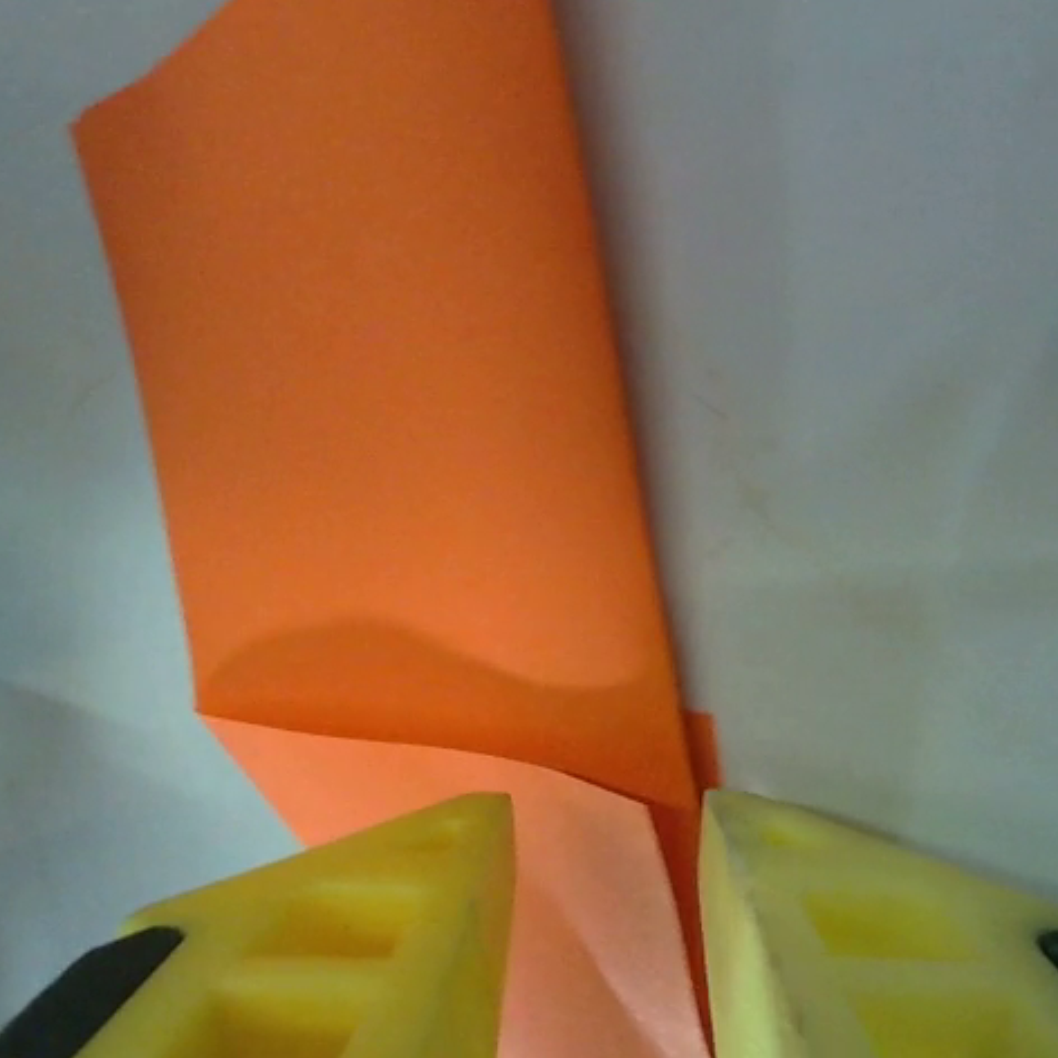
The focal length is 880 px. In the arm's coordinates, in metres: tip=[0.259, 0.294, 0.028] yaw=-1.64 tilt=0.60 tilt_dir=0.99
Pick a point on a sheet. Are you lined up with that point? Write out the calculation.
Sheet: at (377, 388)
Spot straight below the gripper: (668, 784)
Gap right in the picture ≈ -0.045 m
Gap up in the picture ≈ 0.046 m
Picture right, in the arm's axes = (cos(yaw), sin(yaw)) = (cos(-1.64), sin(-1.64)) = (-0.069, -0.998)
Picture up, in the arm's axes = (-sin(yaw), cos(yaw)) = (0.998, -0.069)
Move = gap right × picture right + gap up × picture up = -0.045 × (-0.069, -0.998) + 0.046 × (0.998, -0.069) = (0.049, 0.042) m
Target = tip + move = (0.259, 0.294) + (0.049, 0.042) = (0.308, 0.336) m
Distance to move = √(0.049² + 0.042²) = 0.065 m
Lined up (within 0.02 m)? 0.065 ≥ 0.02, so no
